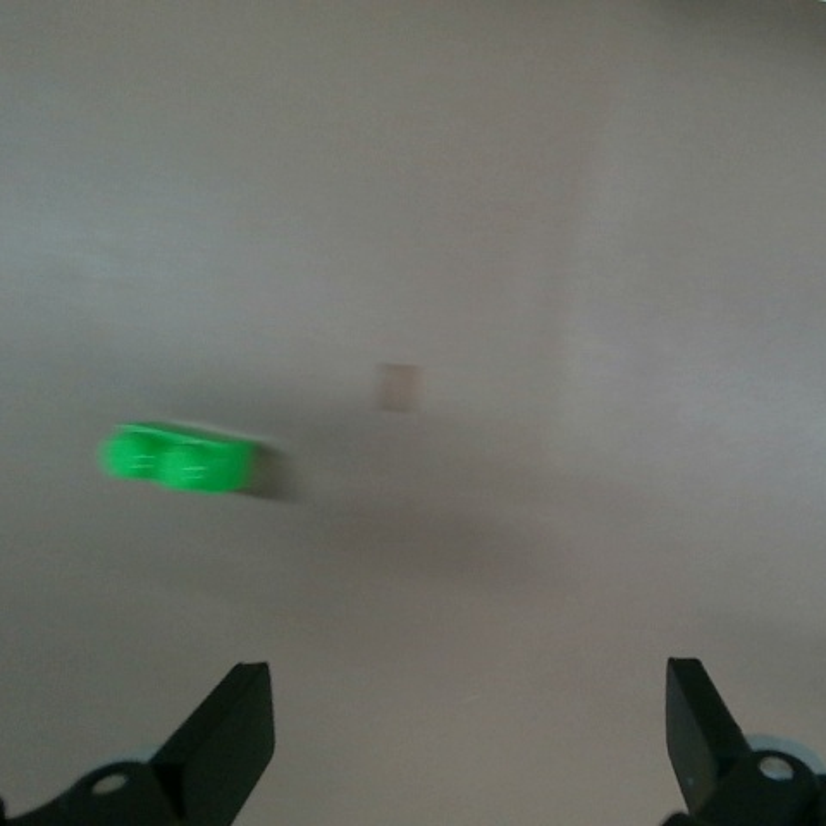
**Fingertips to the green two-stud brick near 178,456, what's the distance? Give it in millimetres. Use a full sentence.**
The distance from the fingertips to the green two-stud brick near 178,456 is 277 mm.

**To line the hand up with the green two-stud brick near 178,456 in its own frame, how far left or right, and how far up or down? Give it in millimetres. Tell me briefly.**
It's 179 mm to the left and 23 mm up.

